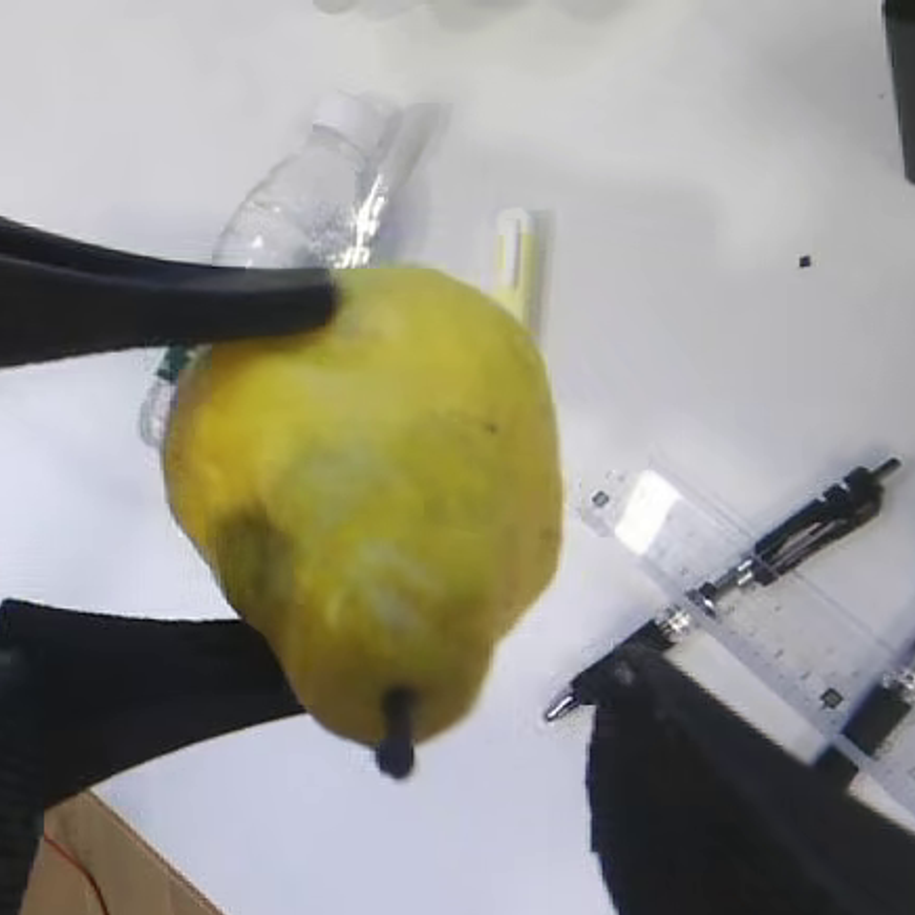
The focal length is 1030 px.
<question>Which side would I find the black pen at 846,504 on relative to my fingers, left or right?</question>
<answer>Right.</answer>
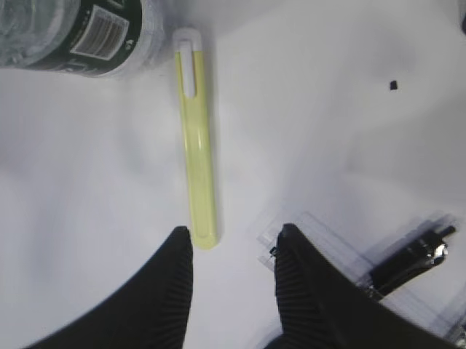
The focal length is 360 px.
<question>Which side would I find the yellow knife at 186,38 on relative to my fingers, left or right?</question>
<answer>Left.</answer>
